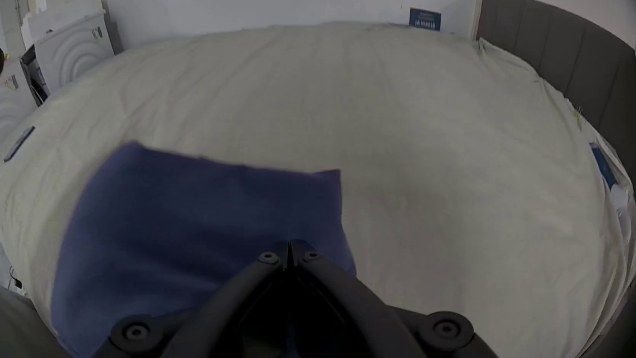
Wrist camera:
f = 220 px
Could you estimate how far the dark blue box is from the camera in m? I'd say 0.817 m.
